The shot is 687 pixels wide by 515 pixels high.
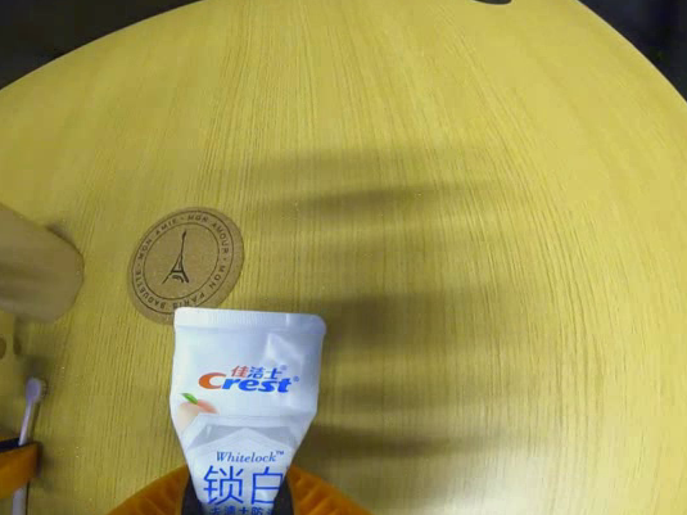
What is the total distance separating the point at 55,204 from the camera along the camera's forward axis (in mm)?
336

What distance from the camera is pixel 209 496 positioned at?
10.4cm

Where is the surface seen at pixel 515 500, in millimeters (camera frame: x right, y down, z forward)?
(104, 136, 171)

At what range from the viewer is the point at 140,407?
227 millimetres

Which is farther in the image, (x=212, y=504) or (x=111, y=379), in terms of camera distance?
(x=111, y=379)

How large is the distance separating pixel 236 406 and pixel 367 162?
0.704 ft

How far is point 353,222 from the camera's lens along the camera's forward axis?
0.864 ft

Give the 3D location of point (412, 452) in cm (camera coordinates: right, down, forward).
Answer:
(4.3, 11.2, 19.4)

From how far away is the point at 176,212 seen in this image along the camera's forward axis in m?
0.29

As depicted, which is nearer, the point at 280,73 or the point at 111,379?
the point at 111,379

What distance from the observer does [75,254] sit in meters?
0.28

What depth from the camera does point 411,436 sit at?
199mm

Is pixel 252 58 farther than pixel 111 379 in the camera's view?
Yes

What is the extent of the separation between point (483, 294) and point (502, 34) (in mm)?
301

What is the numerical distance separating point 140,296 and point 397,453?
0.683 ft

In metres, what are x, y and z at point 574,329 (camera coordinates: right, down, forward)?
(0.137, 0.041, 0.208)

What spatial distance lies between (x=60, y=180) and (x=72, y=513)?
1.204 ft

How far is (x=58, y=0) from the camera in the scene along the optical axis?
379 millimetres

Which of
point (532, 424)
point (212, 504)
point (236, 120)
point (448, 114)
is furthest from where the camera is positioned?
point (236, 120)

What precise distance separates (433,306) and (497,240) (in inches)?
2.43

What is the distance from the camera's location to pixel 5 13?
355 mm

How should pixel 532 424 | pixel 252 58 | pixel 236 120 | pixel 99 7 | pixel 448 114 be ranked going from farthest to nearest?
1. pixel 99 7
2. pixel 252 58
3. pixel 236 120
4. pixel 448 114
5. pixel 532 424

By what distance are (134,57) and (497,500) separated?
0.63m
